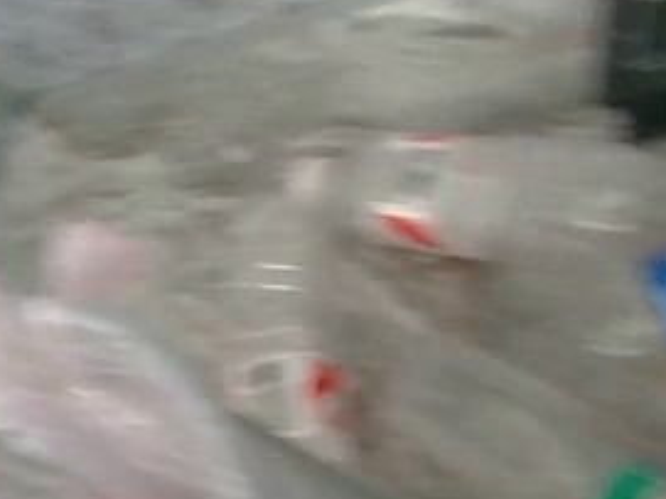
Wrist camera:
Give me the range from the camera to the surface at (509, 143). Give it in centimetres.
51.1 centimeters
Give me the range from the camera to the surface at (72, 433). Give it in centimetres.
28.0 centimeters
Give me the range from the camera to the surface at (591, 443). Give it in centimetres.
46.1 centimeters
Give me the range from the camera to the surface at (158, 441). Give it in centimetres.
27.1 centimeters
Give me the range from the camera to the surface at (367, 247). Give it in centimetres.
60.2 centimeters
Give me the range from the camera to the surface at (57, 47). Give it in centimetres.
90.8 centimeters
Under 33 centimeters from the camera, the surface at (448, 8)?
nope
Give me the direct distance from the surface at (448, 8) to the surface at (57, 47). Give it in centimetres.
42.4 centimeters
